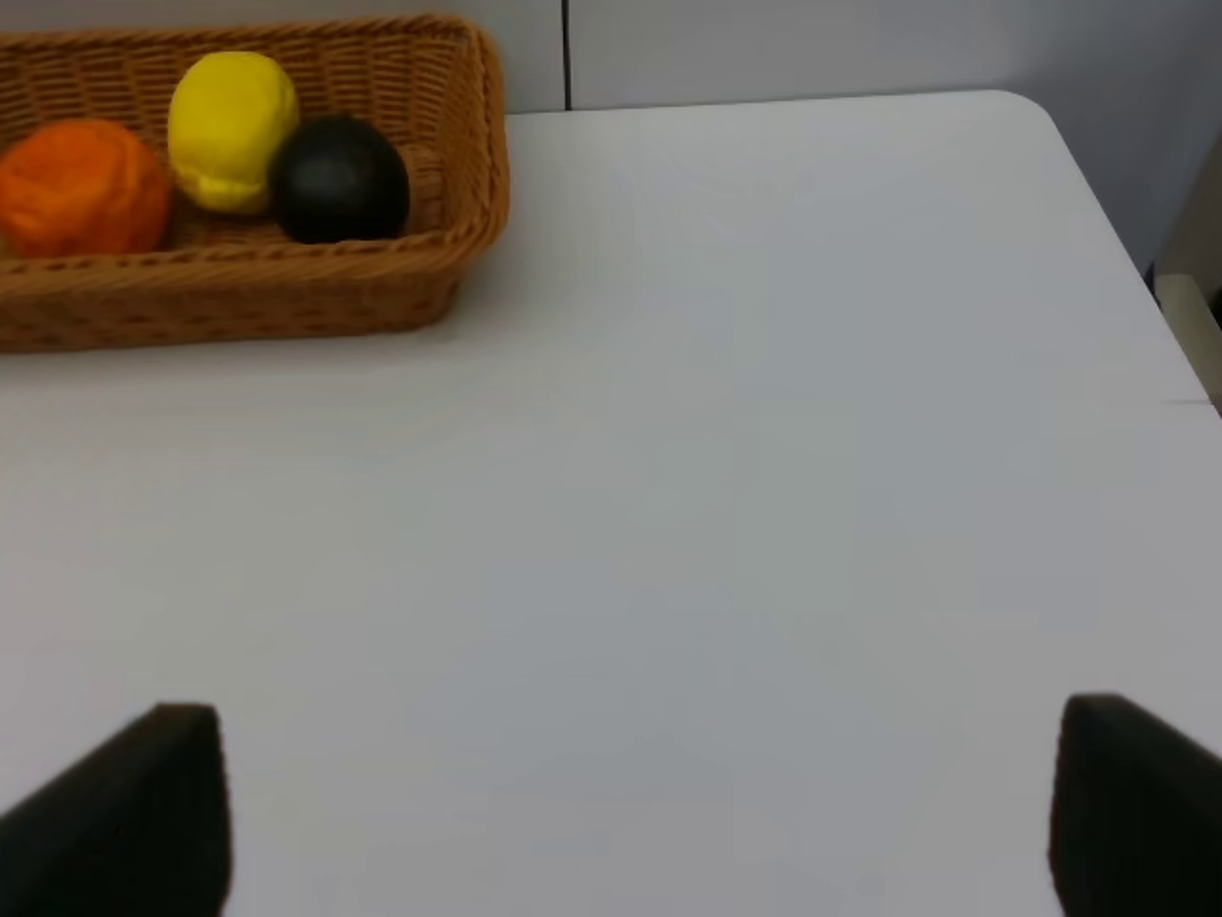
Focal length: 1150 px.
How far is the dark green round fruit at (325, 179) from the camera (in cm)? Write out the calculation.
True size ≈ 6.0 cm
Edge pixels: (272, 179), (407, 179)
Size in pixels = 407 − 272 = 135 px
Depth = focal length × true size ÷ size in pixels = 1150 × 6.0 ÷ 135 = 51.1 cm
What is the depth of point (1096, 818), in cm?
10.9
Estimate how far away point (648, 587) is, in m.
0.437
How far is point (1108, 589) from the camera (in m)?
0.436
